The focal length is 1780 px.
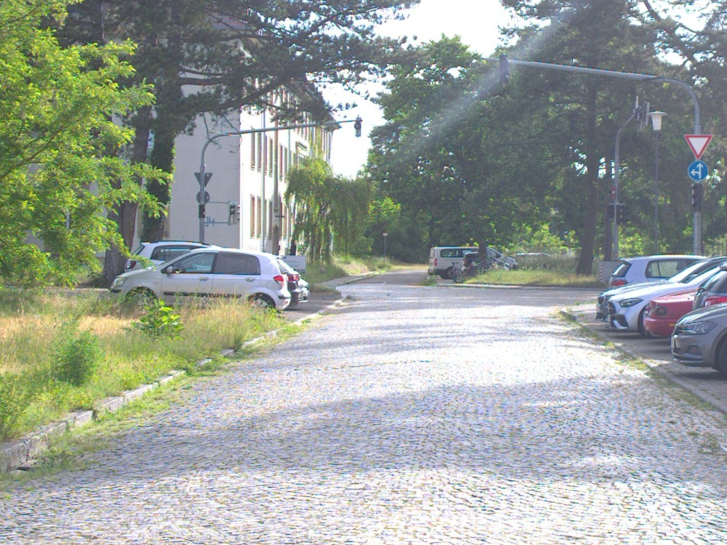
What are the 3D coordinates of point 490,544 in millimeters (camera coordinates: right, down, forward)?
(673, 1432, 9444)

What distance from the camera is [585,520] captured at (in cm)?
1039

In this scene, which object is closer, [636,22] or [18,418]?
[18,418]

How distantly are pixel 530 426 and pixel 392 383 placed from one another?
15.1 ft

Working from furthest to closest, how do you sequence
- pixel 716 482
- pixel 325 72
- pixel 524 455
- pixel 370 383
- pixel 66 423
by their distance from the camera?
pixel 325 72 → pixel 370 383 → pixel 66 423 → pixel 524 455 → pixel 716 482

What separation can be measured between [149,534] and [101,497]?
59.7 inches

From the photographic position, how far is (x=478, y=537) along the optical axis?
9.58 metres

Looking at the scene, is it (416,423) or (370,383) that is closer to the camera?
(416,423)

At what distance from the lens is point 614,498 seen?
11311 mm

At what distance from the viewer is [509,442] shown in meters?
14.3

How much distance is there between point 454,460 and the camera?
1306 cm

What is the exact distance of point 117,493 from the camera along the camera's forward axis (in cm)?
1148

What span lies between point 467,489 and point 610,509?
40.6 inches

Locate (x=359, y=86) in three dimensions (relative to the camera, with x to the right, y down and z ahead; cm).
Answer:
(-12, -590, 5711)

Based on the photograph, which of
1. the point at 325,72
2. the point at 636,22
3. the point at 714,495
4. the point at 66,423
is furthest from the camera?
the point at 636,22

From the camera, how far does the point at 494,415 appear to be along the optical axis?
16465mm

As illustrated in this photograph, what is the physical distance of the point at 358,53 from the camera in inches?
2172

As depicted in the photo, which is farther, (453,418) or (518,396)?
(518,396)

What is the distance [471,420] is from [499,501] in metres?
5.02

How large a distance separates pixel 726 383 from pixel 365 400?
5.77 m

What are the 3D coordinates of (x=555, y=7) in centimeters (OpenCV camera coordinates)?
(847, -1165, 7860)

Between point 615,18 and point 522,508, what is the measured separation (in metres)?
67.8

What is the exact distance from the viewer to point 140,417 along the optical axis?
670 inches
